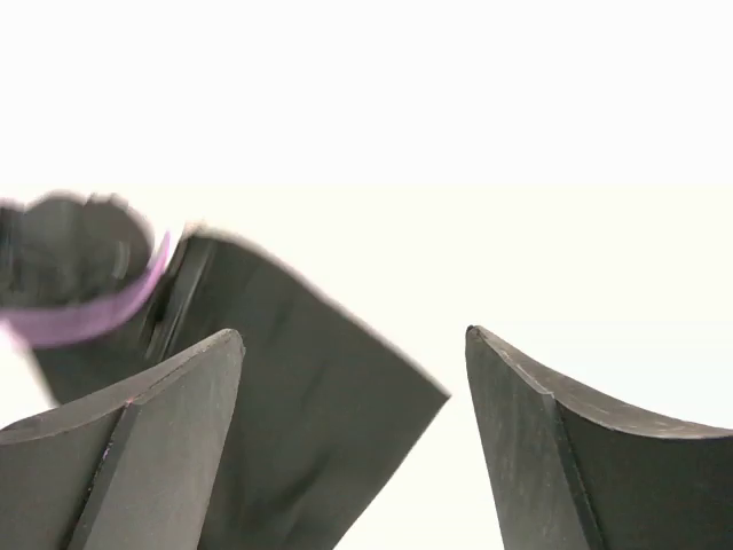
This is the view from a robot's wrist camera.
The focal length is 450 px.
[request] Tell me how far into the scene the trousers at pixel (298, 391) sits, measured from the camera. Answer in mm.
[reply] Around 494 mm
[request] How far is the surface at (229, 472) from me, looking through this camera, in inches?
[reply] Around 17.5 in
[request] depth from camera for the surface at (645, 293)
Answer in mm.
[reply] Around 535 mm
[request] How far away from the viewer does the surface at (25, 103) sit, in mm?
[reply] Around 678 mm
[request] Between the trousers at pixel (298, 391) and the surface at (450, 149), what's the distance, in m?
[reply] Around 0.380 m
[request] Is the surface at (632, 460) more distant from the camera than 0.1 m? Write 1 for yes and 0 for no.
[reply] 0
